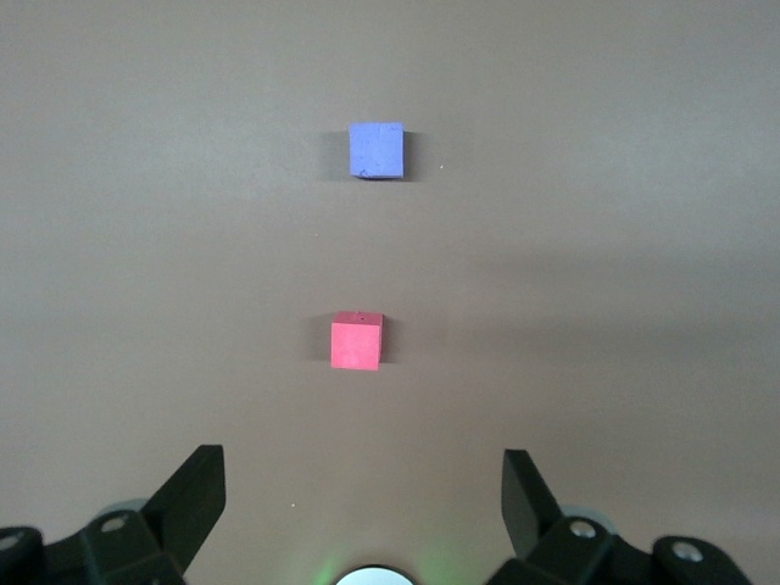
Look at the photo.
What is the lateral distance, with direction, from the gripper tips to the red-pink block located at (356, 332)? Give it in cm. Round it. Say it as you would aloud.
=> Left four centimetres
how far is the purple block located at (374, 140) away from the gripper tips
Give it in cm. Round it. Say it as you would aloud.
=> Forty-five centimetres
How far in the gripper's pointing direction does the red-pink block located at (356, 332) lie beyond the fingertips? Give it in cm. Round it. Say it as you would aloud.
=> Forty-two centimetres
